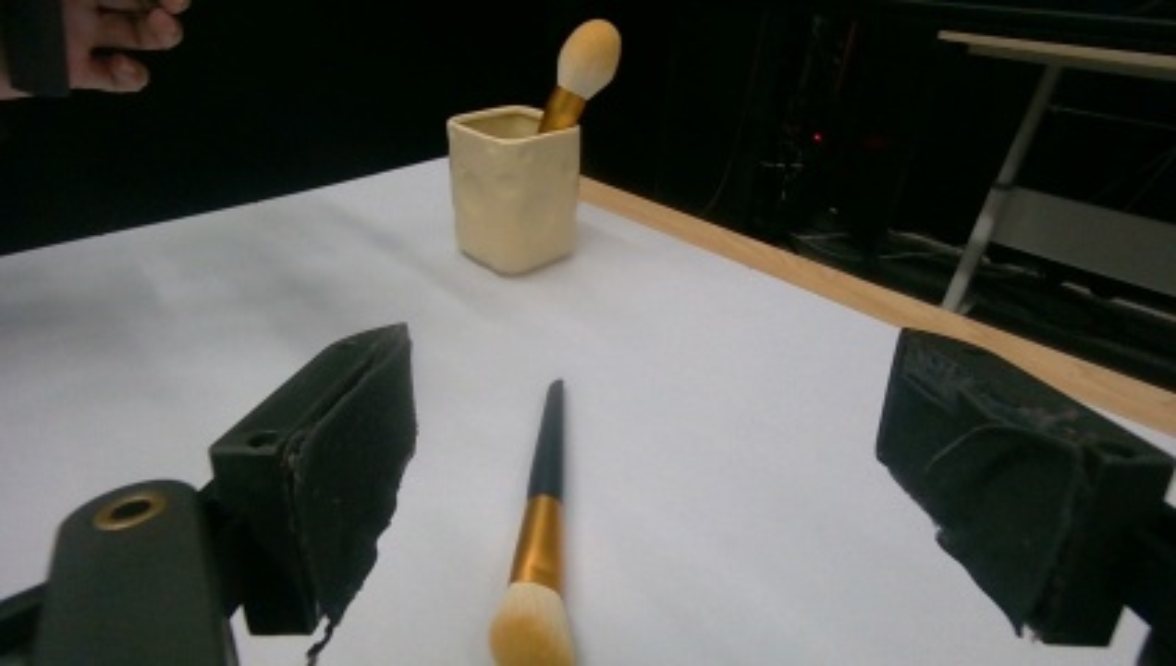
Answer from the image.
Which sits in front relative to the camera, the loose brush or the cup?
The loose brush
Determine the physical width of the cup.
96 millimeters
